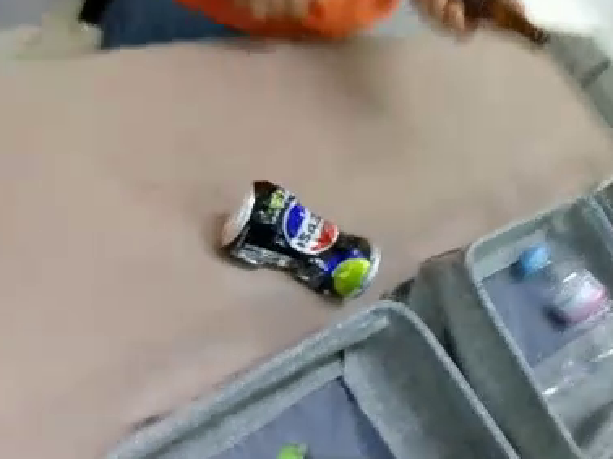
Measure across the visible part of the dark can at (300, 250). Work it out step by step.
Real span ≈ 12.5 cm
Edge pixels: (236, 211), (363, 290)
Apparent span = √((363 - 236)² + (290 - 211)²) = 150 px
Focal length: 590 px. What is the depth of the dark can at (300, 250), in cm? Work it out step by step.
Distance from the camera = focal length · real span / apparent span = 590 · 12.5 / 150 = 49.2 cm
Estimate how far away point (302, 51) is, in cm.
67.2
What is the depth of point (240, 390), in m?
0.348
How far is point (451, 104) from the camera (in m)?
0.793
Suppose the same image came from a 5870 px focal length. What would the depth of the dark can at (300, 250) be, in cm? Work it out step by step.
Distance from the camera = focal length · real span / apparent span = 5870 · 12.5 / 150 = 489.2 cm
